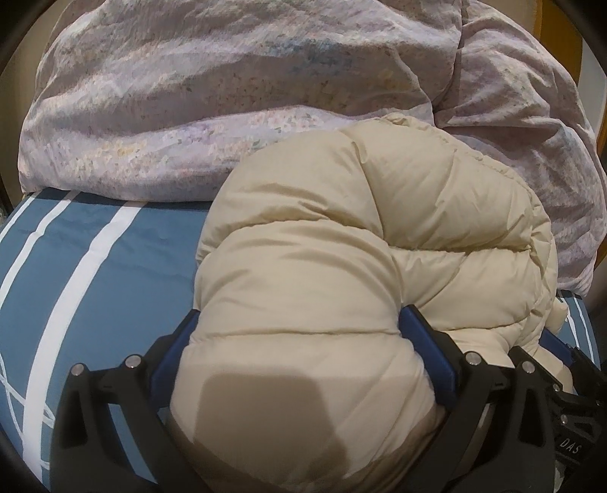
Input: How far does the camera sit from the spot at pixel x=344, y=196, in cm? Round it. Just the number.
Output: 10
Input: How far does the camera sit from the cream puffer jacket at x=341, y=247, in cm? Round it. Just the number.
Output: 9
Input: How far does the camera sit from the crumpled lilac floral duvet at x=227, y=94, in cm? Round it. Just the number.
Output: 15
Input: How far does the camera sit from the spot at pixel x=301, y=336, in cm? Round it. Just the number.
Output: 7
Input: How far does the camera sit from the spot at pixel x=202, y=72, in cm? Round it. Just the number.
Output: 13
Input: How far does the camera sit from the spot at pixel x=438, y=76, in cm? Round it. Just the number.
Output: 15
